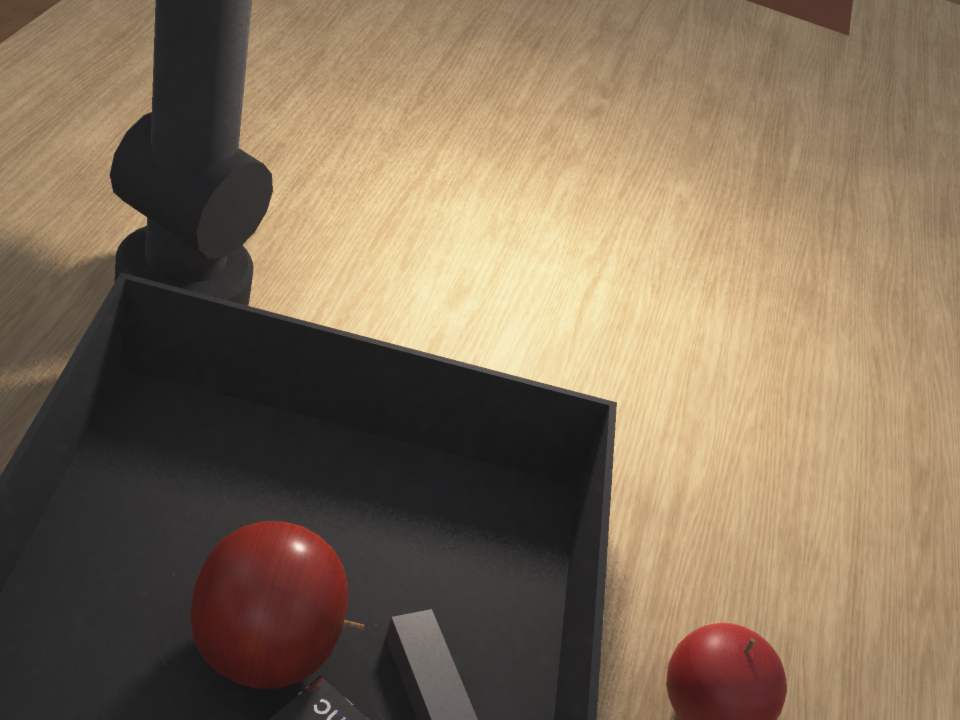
What's the spatial distance between the spot at (85, 25) and the spot at (490, 655)? Answer in centimetres. Answer in JSON.
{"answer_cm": 67.7}
The spot at (217, 364): more than 60 centimeters from the lens or not? Answer in JSON.
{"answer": true}
Depth estimate for the spot at (85, 25), please. Answer in centimetres. Answer in JSON.
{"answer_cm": 104.8}
From the viewpoint of this shot, is the spot at (175, 397) under 35 centimeters away? Answer in JSON.
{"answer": false}
need distance the spot at (175, 397) to the spot at (600, 710)
Answer in centimetres. Answer in JSON.
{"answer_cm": 31.4}
What's the depth of the spot at (490, 655) in this frame? Answer in centimetres. Answer in JSON.
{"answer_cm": 66.7}
From the camera's viewpoint, is the spot at (290, 50) closer in than the spot at (254, 379)? Answer in JSON.
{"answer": false}
does the spot at (600, 710) exceed 100 centimeters in distance from the camera
Answer in JSON.
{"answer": false}
